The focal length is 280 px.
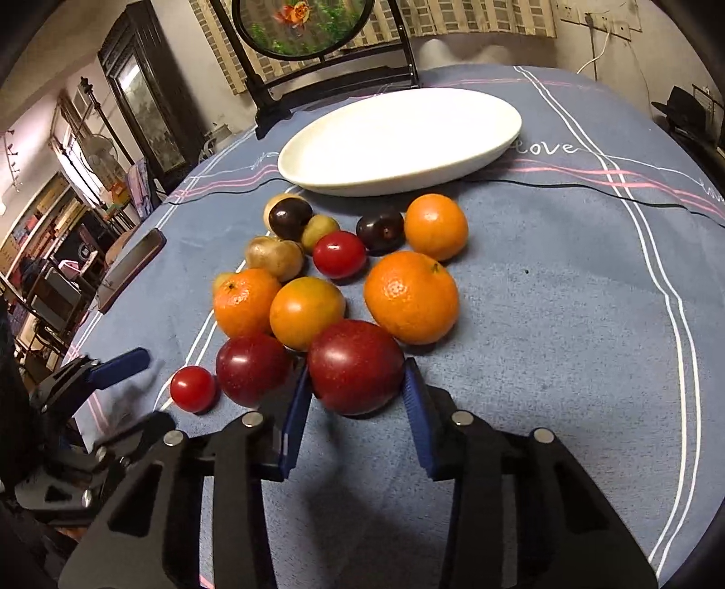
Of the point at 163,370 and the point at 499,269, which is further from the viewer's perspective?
the point at 163,370

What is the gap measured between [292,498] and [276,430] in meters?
0.059

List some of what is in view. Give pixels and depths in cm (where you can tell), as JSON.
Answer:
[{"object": "white plate", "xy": [508, 132]}, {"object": "blue tablecloth", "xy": [567, 326], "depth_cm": 10.9}]

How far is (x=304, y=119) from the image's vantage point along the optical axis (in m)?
0.446

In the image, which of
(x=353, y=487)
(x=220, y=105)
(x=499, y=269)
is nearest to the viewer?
(x=353, y=487)

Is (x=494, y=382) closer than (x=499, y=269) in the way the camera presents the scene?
Yes

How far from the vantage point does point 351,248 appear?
0.520ft

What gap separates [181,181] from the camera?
143.3cm

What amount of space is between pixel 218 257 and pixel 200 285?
35 mm

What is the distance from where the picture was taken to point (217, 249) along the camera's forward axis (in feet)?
0.822

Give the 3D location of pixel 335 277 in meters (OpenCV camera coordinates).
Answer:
(-0.014, -0.011, 0.165)

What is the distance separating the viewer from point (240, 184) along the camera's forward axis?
1.114ft

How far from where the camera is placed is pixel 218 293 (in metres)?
0.150

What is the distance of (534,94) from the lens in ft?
0.888

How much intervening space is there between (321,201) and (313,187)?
38mm

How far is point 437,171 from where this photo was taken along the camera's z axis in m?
0.166

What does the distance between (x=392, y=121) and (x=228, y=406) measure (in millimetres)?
349

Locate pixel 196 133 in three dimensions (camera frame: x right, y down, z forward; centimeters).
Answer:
(-93.6, -93.2, 119.9)
